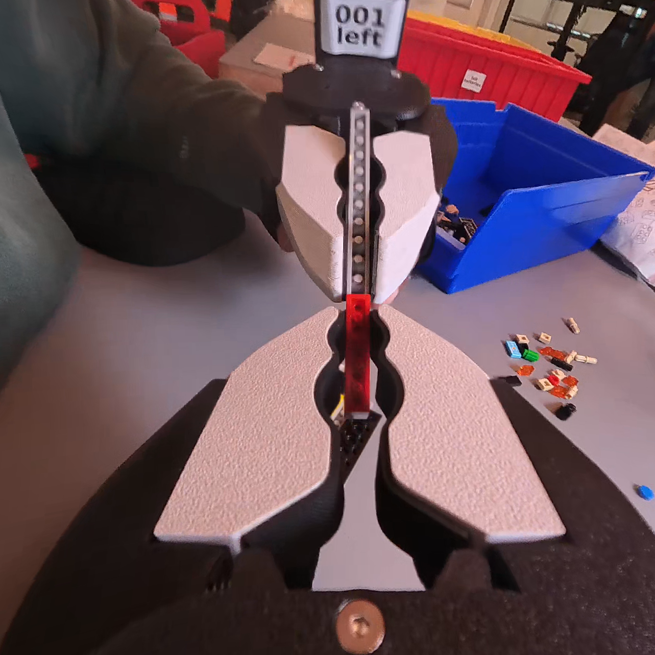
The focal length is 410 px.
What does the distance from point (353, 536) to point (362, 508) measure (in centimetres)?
1.5

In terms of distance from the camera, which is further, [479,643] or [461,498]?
[461,498]

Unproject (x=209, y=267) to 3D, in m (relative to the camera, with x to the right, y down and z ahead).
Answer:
(-0.091, -0.046, 0.331)

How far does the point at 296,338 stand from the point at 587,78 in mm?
965

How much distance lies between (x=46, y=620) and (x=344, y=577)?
0.15 metres

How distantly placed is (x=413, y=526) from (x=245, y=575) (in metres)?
0.03

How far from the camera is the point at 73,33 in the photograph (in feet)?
0.97

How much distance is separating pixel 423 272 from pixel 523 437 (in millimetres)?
310

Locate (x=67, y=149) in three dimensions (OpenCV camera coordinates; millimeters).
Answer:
(-200, -138, 343)

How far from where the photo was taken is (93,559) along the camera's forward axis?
2.45 inches

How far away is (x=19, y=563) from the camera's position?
0.17 m

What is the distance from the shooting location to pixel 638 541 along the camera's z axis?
0.190 ft

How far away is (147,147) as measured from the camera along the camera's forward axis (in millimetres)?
350

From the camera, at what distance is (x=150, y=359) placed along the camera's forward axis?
0.830 ft

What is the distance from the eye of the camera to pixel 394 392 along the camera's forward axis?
0.09m

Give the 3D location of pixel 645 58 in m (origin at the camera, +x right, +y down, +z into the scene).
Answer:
(2.289, -1.928, 2.826)

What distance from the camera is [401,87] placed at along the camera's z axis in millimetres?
207

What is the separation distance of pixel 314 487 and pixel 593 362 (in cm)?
32.4

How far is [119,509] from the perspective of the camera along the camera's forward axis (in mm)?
69
